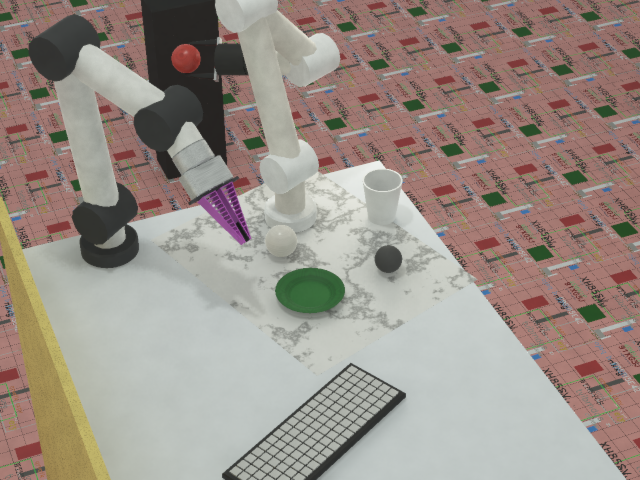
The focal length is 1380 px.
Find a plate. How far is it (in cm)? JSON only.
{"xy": [310, 290], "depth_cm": 277.9}
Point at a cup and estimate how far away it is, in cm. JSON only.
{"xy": [382, 195], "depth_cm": 288.7}
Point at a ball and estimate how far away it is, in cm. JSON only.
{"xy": [281, 240], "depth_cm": 282.5}
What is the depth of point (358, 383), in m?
2.551
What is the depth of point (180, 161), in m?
2.619
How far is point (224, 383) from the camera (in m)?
2.579
